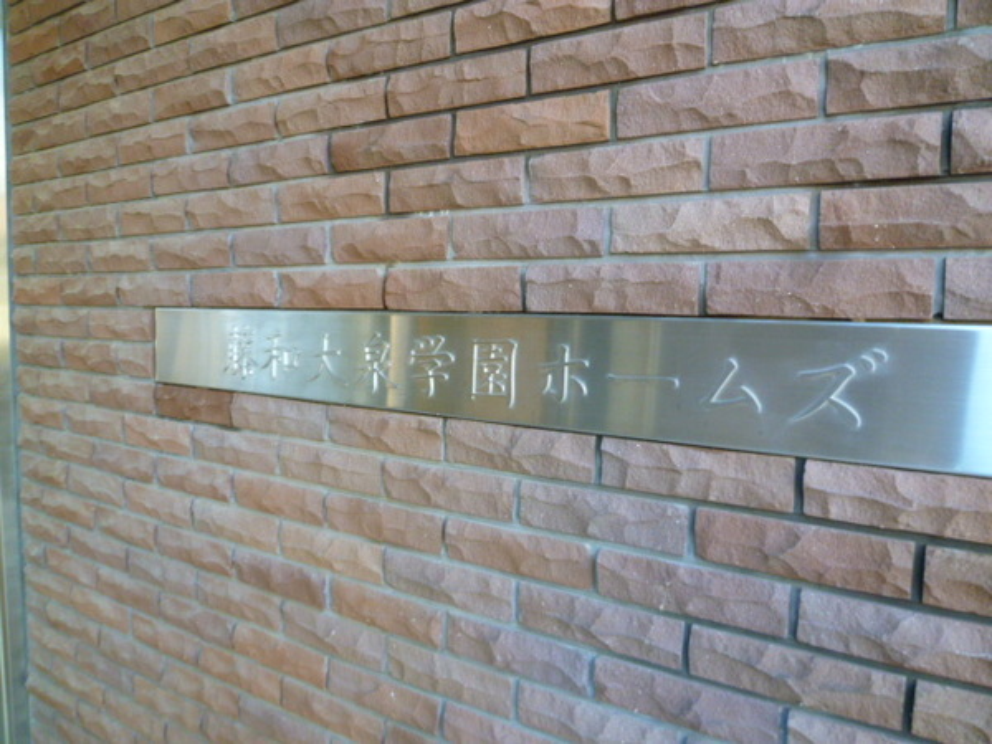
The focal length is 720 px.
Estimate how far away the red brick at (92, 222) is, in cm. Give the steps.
Endpoints: (59, 226), (117, 220)
Actual span ≈ 12.2 cm
Apparent span = sqrt((117 - 59)^2 + (226 - 220)^2) = 58 px
Depth = focal length * actual span / apparent span = 720 * 12.2 / 58 = 151.4 cm
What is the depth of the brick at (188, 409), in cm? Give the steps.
Endpoints: (153, 398), (231, 411)
Actual span ≈ 14.9 cm
Apparent span = sqrt((231 - 153)^2 + (411 - 398)^2) = 79 px
Depth = focal length * actual span / apparent span = 720 * 14.9 / 79 = 135.8 cm
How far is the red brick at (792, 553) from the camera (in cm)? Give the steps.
Endpoints: (695, 535), (912, 571)
Actual span ≈ 24.4 cm
Apparent span = sqrt((912 - 695)^2 + (571 - 535)^2) = 220 px
Depth = focal length * actual span / apparent span = 720 * 24.4 / 220 = 79.9 cm
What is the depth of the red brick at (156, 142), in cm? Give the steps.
Endpoints: (117, 149), (187, 135)
Actual span ≈ 13.8 cm
Apparent span = sqrt((187 - 117)^2 + (149 - 135)^2) = 71 px
Depth = focal length * actual span / apparent span = 720 * 13.8 / 71 = 139.9 cm
